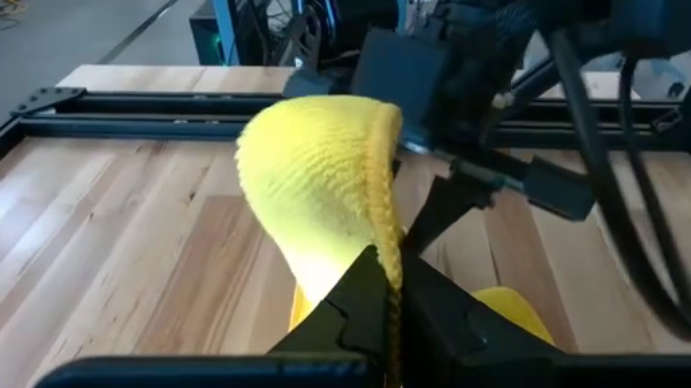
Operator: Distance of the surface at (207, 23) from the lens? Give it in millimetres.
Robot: 1864 millimetres
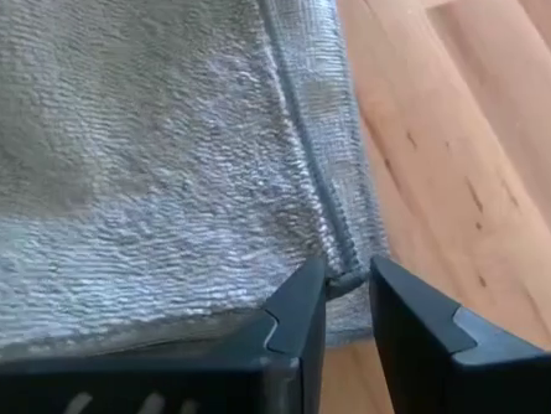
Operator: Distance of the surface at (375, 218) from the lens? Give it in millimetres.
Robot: 134 millimetres
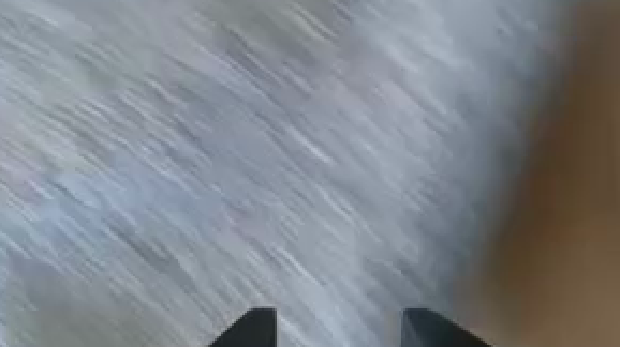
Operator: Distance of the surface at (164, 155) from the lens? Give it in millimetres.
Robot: 154 millimetres
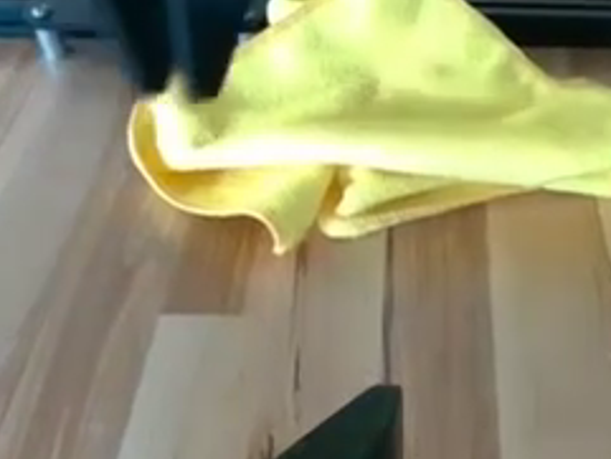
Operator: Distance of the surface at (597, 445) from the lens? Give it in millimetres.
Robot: 275 millimetres
